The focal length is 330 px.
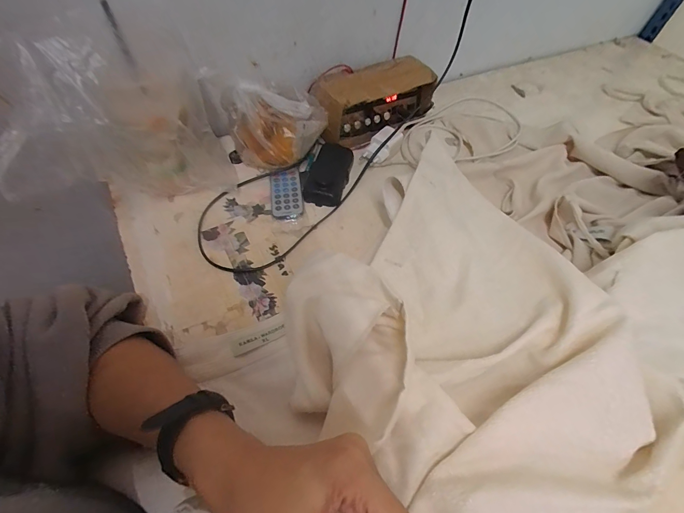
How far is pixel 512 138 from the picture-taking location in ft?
1.744

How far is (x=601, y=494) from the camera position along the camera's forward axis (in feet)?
0.794

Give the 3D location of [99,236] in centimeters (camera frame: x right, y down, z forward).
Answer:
(-35.4, -3.0, 48.6)

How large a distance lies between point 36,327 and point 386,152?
41.4 cm

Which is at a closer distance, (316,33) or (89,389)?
(89,389)

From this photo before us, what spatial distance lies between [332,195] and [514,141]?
0.317 meters

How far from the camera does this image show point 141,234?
1.280 ft

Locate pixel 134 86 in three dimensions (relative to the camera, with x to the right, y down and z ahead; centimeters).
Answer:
(-18.6, -15.2, 29.9)

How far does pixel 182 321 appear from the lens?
33.7 cm

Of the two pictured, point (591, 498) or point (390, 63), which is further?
point (390, 63)

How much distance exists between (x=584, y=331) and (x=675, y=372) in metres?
0.078

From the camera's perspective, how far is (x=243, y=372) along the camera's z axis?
12.19 inches

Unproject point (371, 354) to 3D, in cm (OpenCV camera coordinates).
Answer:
(2.6, 8.6, 29.2)

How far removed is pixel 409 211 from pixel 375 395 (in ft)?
0.650

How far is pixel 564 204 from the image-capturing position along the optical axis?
1.395 ft

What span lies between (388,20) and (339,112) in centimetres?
18.6

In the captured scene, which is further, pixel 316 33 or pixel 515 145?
pixel 515 145

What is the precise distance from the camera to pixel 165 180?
399 mm

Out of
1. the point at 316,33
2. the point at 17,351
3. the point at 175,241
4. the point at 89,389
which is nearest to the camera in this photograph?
the point at 17,351

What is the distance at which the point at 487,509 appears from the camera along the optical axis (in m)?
0.229

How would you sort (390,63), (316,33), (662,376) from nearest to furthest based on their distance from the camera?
(662,376) < (316,33) < (390,63)

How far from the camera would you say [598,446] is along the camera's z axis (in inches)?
10.44

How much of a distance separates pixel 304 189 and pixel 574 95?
58.0 cm
